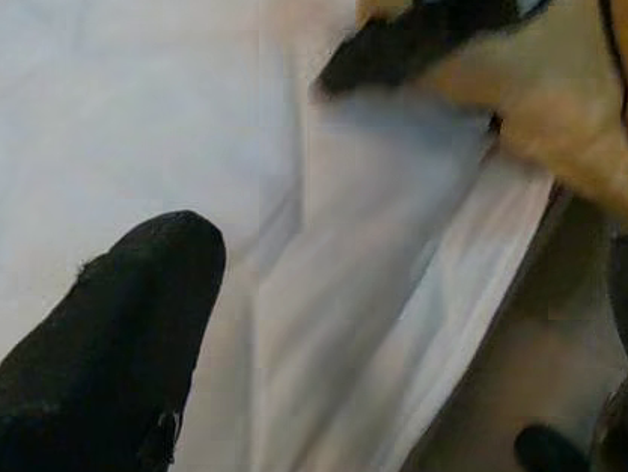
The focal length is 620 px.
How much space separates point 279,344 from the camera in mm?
235

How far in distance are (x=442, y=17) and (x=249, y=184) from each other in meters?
0.10

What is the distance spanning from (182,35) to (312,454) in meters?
0.18

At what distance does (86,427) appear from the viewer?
64 mm

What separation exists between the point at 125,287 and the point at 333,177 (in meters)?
0.18

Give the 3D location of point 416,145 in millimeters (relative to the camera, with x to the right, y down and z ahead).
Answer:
(44, -39, 262)

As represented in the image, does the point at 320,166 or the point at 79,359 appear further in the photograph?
the point at 320,166

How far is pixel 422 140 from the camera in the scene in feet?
0.86

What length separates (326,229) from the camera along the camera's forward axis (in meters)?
0.24

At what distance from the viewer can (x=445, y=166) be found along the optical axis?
27.1 centimetres

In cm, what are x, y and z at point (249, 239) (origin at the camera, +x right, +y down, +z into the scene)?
(-2.4, 0.1, 23.4)

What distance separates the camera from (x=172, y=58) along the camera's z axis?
0.842 ft

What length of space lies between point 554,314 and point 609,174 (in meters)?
0.57

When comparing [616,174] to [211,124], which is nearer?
[211,124]

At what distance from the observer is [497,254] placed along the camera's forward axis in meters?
0.30

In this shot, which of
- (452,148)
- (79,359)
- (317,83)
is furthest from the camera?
(452,148)

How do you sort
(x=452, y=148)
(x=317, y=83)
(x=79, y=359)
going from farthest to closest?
(x=452, y=148) > (x=317, y=83) > (x=79, y=359)

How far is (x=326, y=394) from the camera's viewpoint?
249 mm

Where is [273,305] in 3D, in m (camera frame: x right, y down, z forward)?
(-0.015, 0.026, 0.234)

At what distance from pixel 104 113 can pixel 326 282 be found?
110 millimetres

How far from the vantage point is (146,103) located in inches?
9.79

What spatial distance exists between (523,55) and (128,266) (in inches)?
8.75

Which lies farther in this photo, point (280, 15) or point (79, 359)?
point (280, 15)
